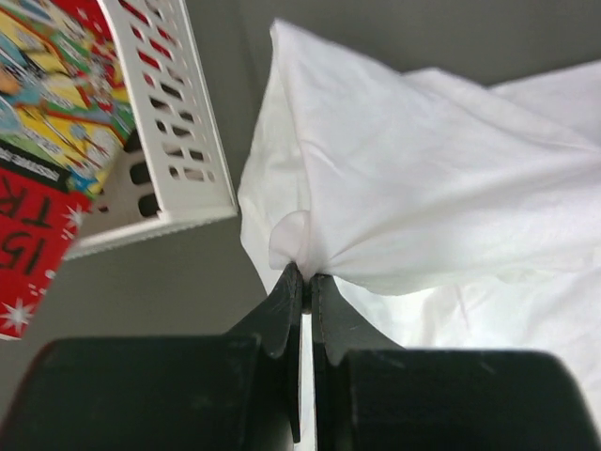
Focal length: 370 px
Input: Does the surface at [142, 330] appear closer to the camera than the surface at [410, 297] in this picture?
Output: nope
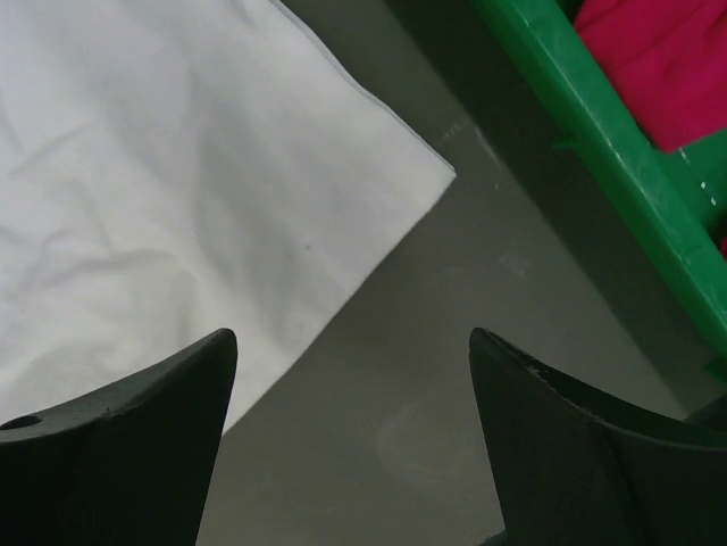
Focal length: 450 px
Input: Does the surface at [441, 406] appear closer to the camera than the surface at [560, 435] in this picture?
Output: nope
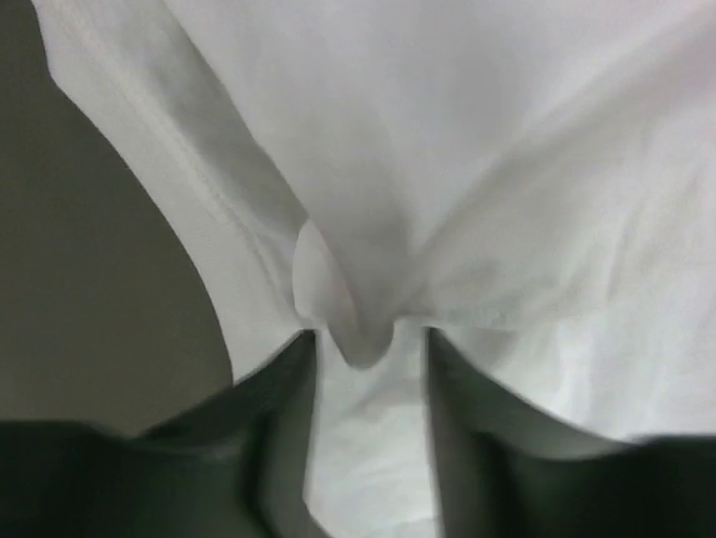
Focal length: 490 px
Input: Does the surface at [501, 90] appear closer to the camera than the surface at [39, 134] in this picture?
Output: yep
